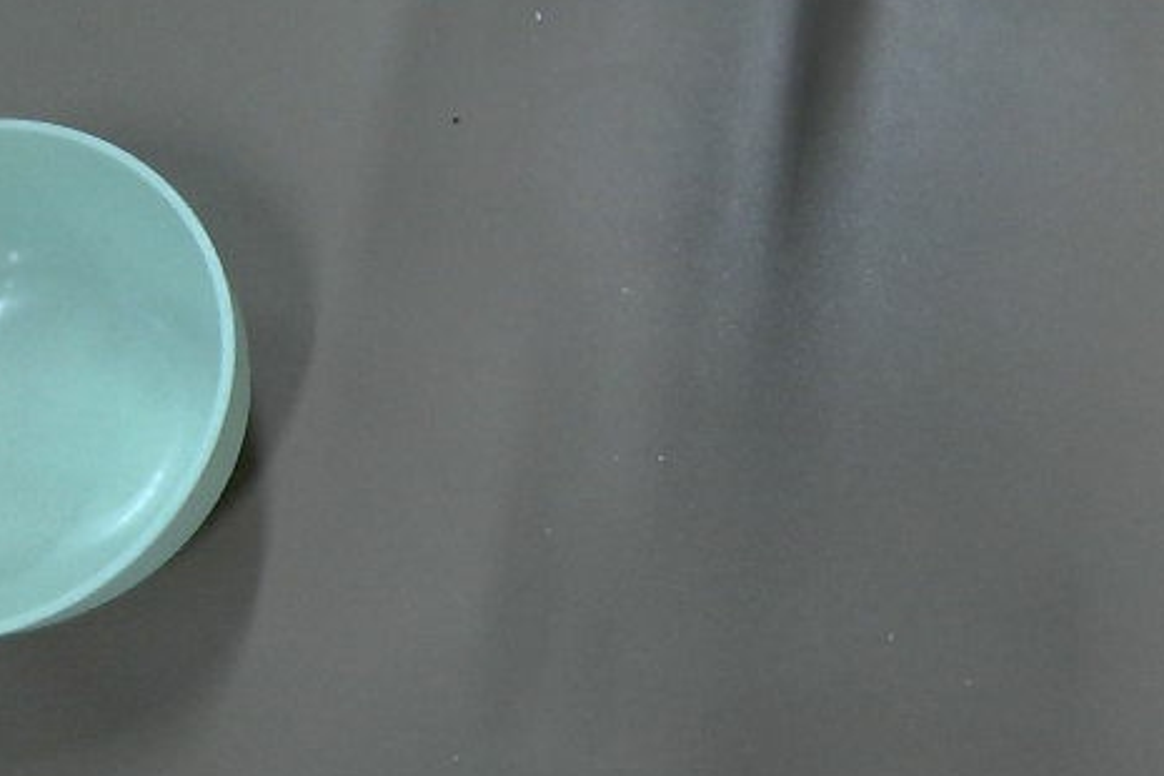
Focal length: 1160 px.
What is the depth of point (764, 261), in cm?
34.6
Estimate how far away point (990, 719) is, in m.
0.32
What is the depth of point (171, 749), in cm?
31.9
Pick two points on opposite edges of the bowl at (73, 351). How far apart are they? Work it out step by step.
Actual size ~ 12.5 cm
Opposite edges: (72, 131), (72, 614)
Size in the image = 614 - 131 = 483 px
